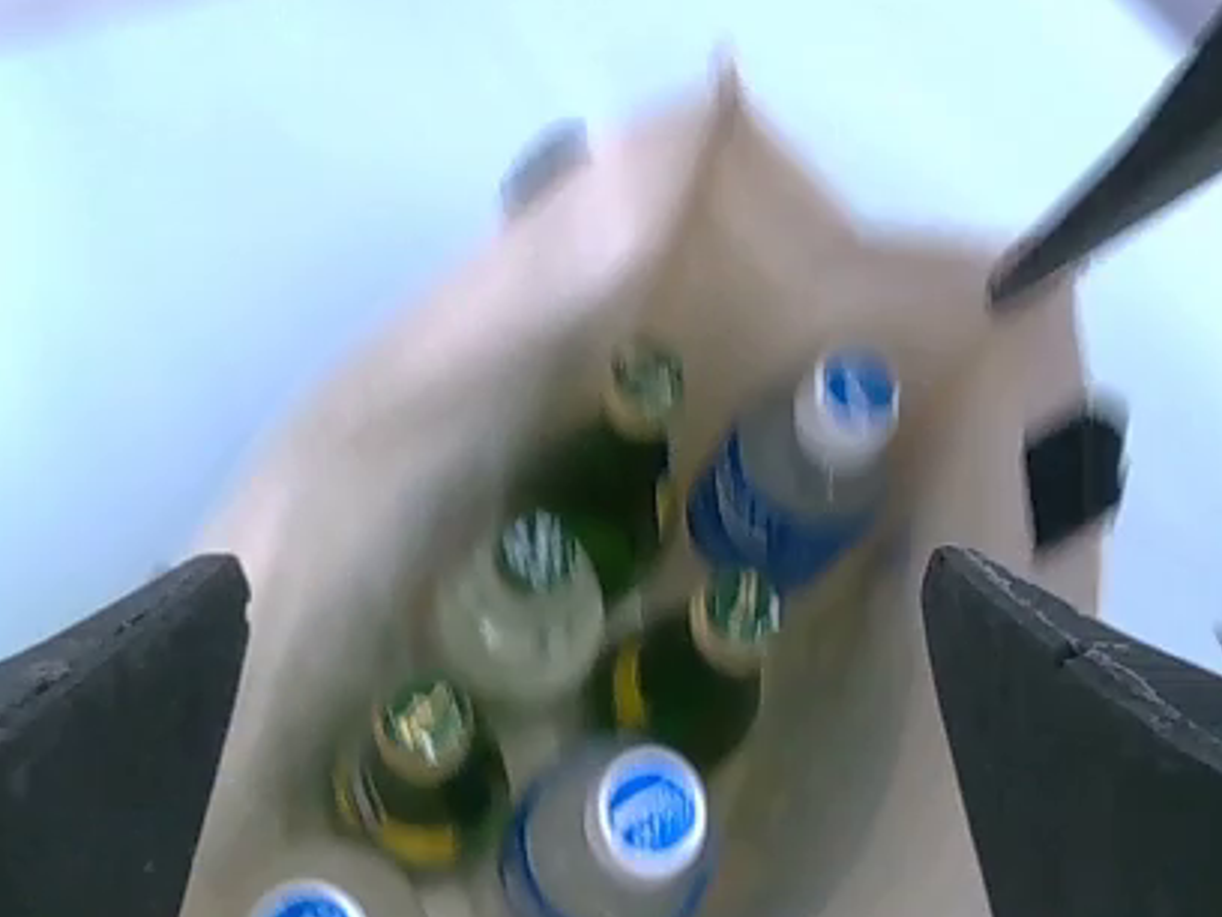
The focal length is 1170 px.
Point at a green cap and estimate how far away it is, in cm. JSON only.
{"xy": [537, 555], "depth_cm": 38.0}
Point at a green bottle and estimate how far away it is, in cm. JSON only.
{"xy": [678, 684], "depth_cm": 41.1}
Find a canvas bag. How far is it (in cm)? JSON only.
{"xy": [690, 232], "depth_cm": 41.1}
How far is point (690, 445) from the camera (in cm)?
47.9
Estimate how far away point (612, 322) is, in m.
0.413
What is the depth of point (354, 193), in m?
0.645
